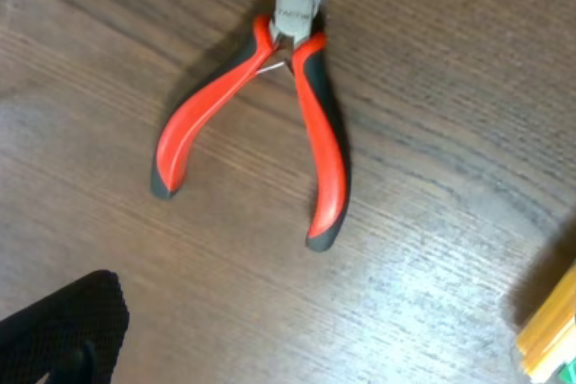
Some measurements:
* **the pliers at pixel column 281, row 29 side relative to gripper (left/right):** left
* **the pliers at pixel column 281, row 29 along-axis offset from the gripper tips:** 3.2 inches
